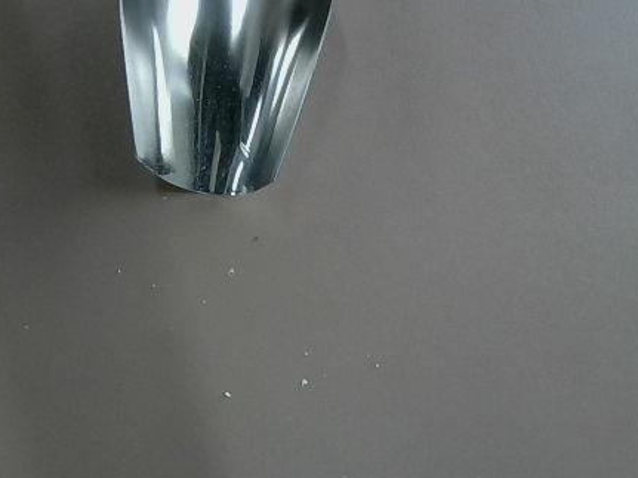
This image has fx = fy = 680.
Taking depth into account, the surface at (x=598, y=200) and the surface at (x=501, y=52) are 3.6 inches apart.
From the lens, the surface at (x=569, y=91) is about 13.7 inches away.
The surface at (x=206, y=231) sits 13.7 inches from the camera.
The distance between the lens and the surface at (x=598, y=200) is 13.9 inches.
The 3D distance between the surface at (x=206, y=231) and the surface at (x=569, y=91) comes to 7.8 inches.
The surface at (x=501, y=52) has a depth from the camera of 13.6 inches.
